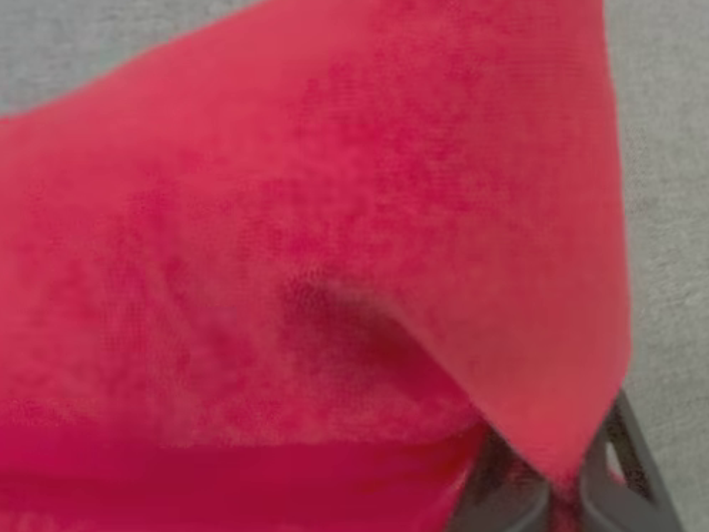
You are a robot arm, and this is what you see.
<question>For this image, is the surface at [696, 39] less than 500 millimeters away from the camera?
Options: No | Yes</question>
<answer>Yes</answer>
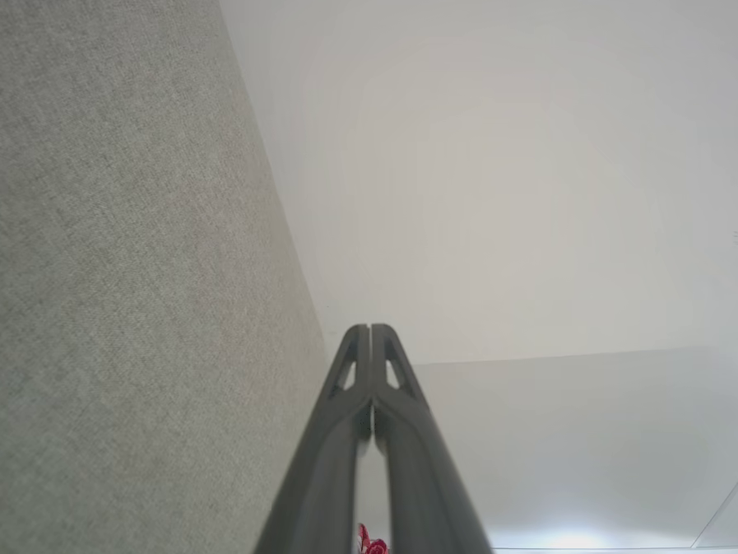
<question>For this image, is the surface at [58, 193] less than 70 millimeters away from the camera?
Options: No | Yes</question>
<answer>No</answer>
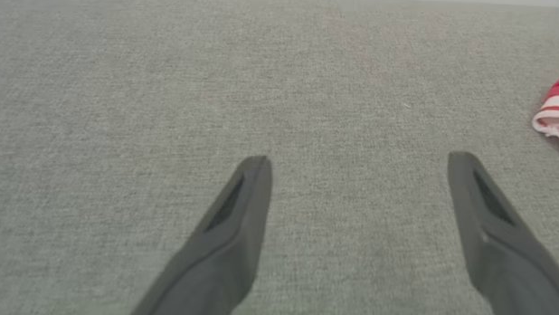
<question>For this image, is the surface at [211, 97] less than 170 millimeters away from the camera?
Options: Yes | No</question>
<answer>No</answer>
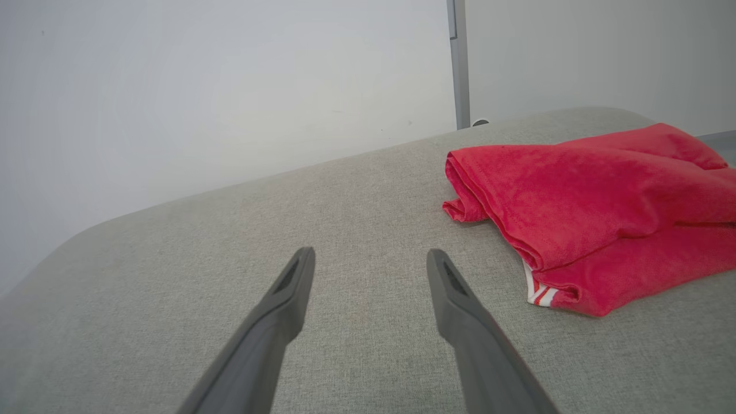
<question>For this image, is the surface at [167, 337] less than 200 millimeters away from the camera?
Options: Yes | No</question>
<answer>No</answer>
